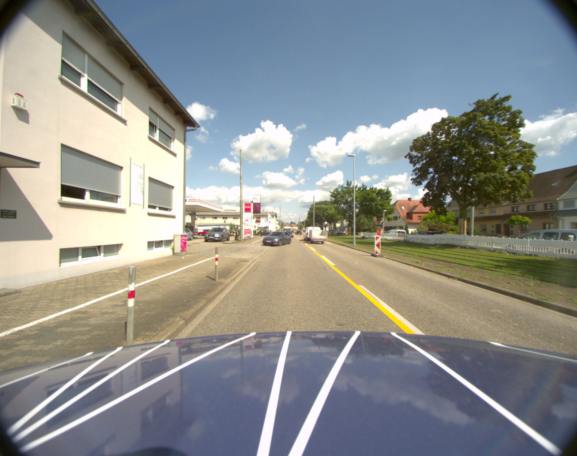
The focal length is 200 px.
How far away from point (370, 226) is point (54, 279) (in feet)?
231

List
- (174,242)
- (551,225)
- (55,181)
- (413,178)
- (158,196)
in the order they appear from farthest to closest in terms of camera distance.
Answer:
1. (551,225)
2. (413,178)
3. (174,242)
4. (158,196)
5. (55,181)

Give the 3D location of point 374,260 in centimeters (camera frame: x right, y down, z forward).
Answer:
(473, 168, 1128)

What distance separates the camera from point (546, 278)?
694 cm

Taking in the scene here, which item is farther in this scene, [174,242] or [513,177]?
[513,177]

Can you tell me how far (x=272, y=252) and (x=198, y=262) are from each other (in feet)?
20.9

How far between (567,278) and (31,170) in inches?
612

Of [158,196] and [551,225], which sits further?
[551,225]

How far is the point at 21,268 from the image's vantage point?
451cm

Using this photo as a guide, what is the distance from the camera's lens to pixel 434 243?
20.7 meters

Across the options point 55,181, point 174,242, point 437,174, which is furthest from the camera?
point 437,174

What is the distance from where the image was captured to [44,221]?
16.2 feet

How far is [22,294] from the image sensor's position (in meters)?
4.53

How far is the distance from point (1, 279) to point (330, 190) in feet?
172

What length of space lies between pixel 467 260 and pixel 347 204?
4181 centimetres

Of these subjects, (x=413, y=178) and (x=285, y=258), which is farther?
(x=413, y=178)

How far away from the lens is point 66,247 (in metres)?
5.41

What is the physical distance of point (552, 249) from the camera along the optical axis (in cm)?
1142

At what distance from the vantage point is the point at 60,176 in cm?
532

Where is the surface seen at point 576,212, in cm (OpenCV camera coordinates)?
(3294, -201, 2323)

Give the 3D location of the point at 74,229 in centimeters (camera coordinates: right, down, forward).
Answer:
(-598, -2, 563)

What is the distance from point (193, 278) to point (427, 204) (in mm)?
24022

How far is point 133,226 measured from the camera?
305 inches
